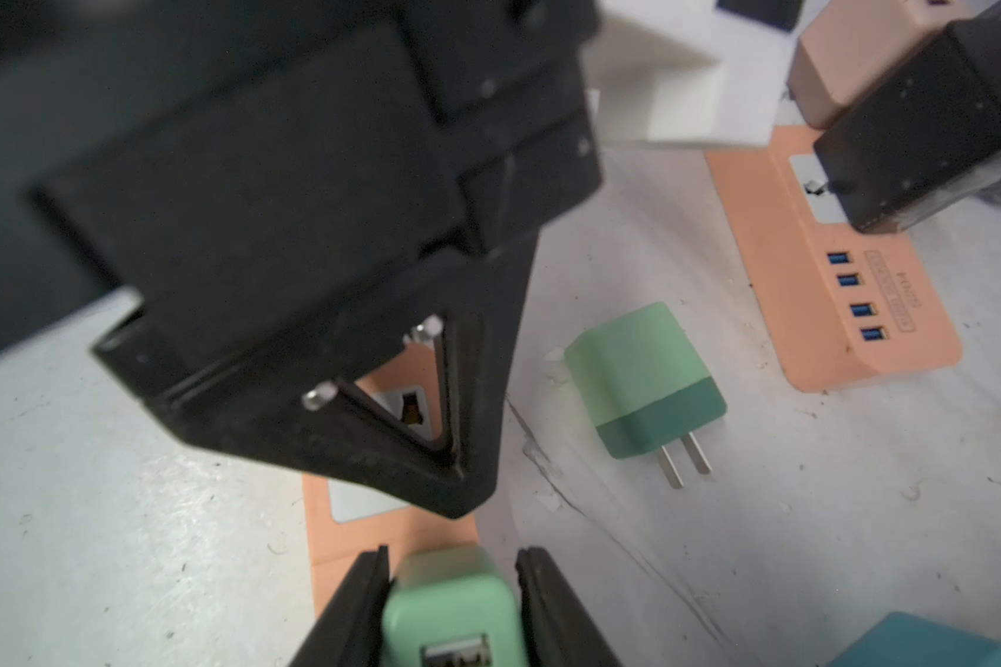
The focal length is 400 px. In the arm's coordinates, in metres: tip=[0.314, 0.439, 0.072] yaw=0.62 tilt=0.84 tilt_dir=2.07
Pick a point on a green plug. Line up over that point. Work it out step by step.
Green plug: at (451, 607)
Where the gripper would land: (452, 572)
Offset right in the picture: about -0.003 m
Offset up in the picture: about -0.001 m
Picture right, in the arm's axes = (cos(yaw), sin(yaw)) = (cos(0.62), sin(0.62)) = (0.814, 0.581)
Picture up, in the arm's axes = (-sin(yaw), cos(yaw)) = (-0.581, 0.814)
Move = offset right * picture right + offset up * picture up = -0.003 * (0.814, 0.581) + (-0.001) * (-0.581, 0.814) = (-0.002, -0.003) m
Target = tip + move = (0.314, 0.439) + (-0.002, -0.003) = (0.312, 0.436) m
Length of the move = sqrt((-0.002)^2 + (-0.003)^2) = 0.004 m
Lined up before moving (within 0.02 m)? 0.004 < 0.02, so yes
